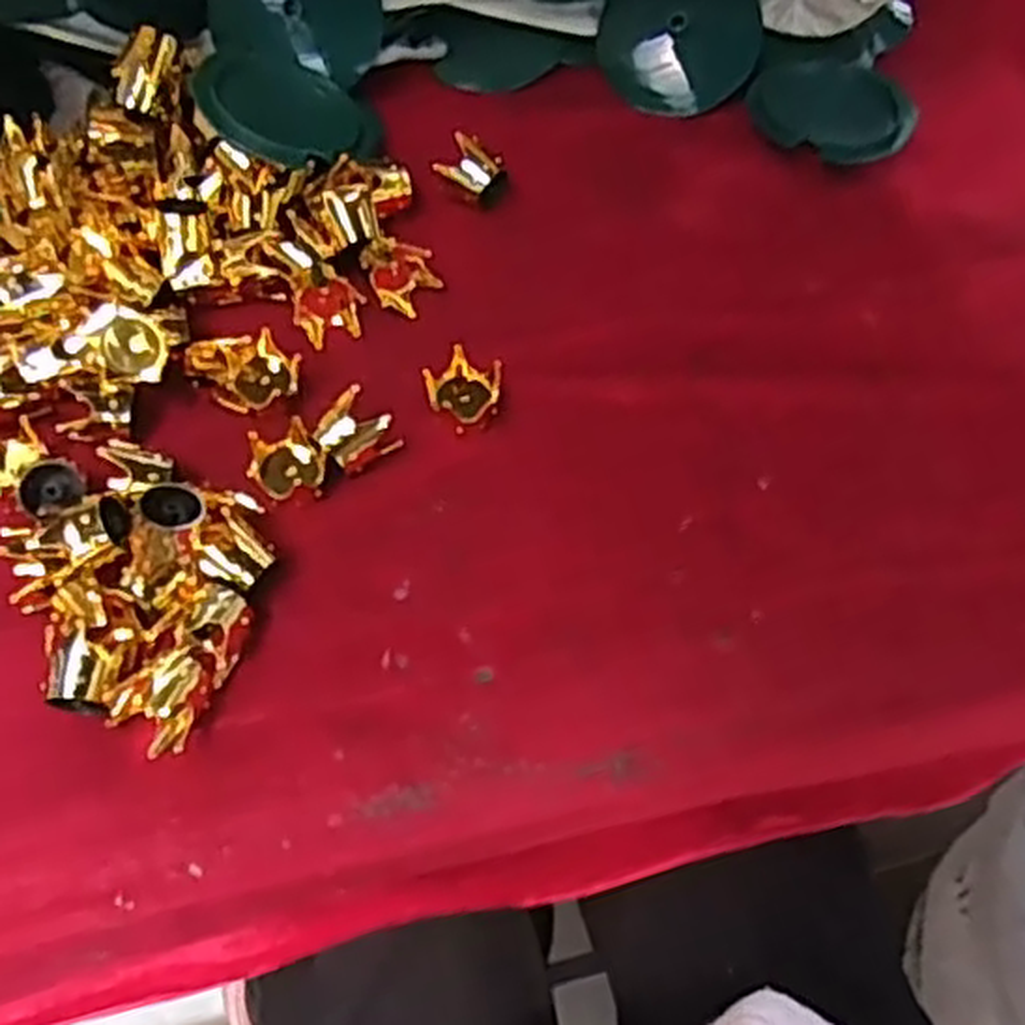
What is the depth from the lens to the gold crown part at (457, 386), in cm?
39.8
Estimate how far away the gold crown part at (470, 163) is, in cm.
46.0
